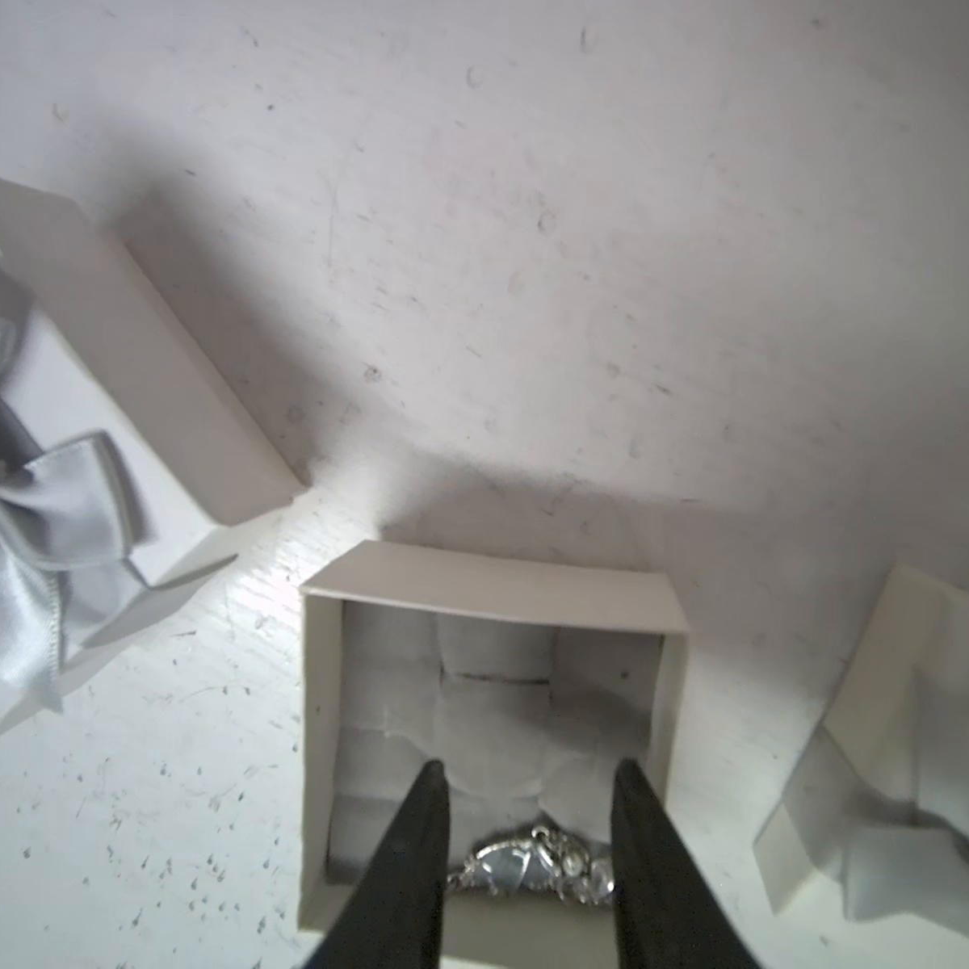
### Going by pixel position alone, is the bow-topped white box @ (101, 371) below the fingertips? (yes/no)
No.

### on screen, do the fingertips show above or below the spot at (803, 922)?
Above.

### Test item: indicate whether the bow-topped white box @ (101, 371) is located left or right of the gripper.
Left.

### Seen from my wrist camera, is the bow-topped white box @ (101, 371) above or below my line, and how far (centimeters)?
6.1 centimetres up.

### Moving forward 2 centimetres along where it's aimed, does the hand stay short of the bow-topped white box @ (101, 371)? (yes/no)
Yes.

